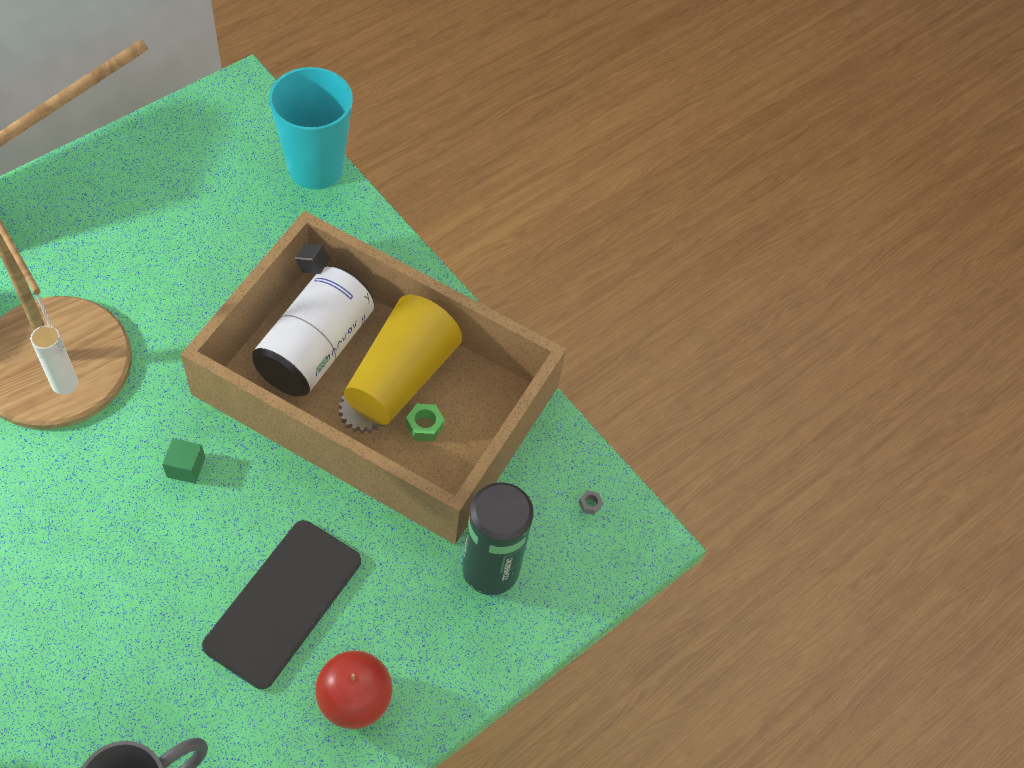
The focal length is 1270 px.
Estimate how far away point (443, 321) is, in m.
1.220
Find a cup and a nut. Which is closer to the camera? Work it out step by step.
Cup: pixel (312, 107), depth ≈ 135.4 cm
Nut: pixel (590, 508), depth ≈ 120.0 cm
Compare the depths: 120.0 < 135.4
Closer: nut
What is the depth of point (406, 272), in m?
1.239
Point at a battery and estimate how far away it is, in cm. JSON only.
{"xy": [54, 359], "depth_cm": 97.0}
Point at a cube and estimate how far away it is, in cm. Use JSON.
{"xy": [312, 258], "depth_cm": 123.2}
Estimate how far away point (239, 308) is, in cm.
121.3
